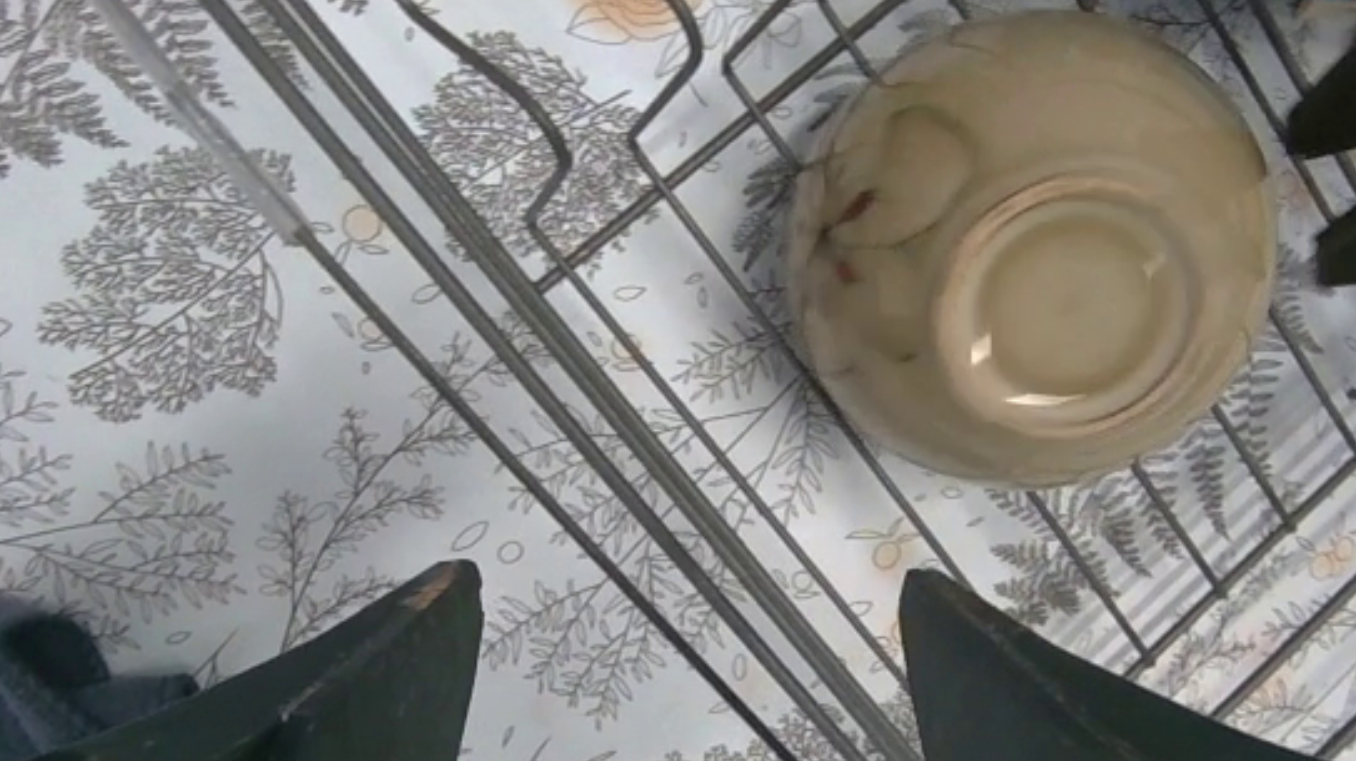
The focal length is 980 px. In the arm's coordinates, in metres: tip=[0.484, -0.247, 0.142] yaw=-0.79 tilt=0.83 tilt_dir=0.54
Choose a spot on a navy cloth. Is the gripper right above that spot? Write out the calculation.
Navy cloth: pixel (13, 679)
Going straight down, the gripper lands at: (583, 503)
Gap right in the image ≈ -0.129 m
Gap up in the image ≈ -0.034 m
Image right, in the arm's axes = (cos(yaw), sin(yaw)) = (cos(-0.79), sin(-0.79)) = (0.704, -0.710)
Image up, in the arm's axes = (-sin(yaw), cos(yaw)) = (0.710, 0.704)
Move = gap right × image right + gap up × image up = -0.129 × (0.704, -0.710) + (-0.034) × (0.710, 0.704) = (-0.115, 0.068) m
Goal = tip + move = (0.484, -0.247) + (-0.115, 0.068) = (0.369, -0.179) m
Distance to move = √((-0.115)² + 0.068²) = 0.134 m
Lined up (within 0.02 m)? 0.134 ≥ 0.02, so no
